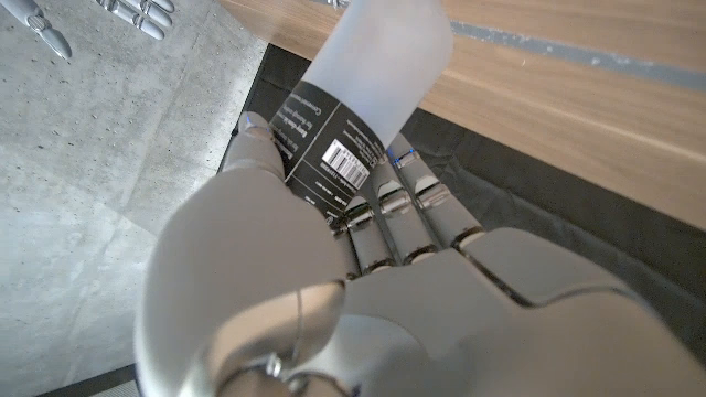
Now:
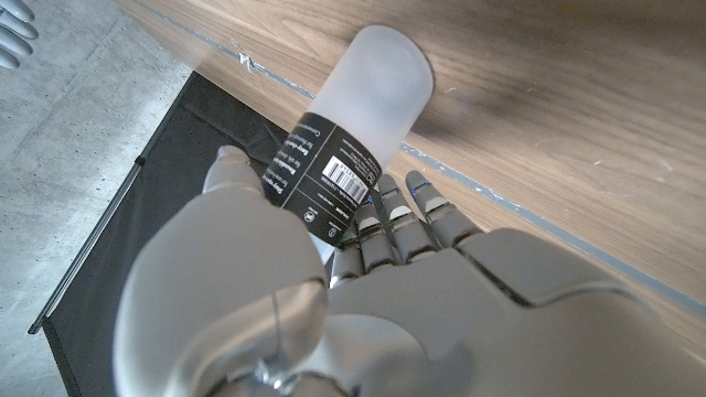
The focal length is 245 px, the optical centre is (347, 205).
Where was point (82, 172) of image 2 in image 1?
[197, 146]
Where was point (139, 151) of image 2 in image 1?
[233, 125]
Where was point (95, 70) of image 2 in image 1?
[198, 56]
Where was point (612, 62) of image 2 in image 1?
out of view
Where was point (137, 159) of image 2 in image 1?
[232, 132]
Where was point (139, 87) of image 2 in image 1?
[229, 68]
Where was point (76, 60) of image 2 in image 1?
[186, 50]
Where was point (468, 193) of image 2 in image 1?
[579, 74]
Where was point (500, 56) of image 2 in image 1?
out of view
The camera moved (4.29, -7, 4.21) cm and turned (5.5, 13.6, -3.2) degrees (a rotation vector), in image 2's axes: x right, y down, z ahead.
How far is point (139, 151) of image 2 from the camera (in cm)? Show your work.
Match in image 1: (233, 125)
Lens distortion: small, but non-square pixels can throw off triangulation
Estimated depth ≈ 87.4 cm
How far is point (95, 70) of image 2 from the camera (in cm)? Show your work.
Match in image 1: (198, 56)
Lens distortion: small, but non-square pixels can throw off triangulation
Estimated depth ≈ 70.0 cm
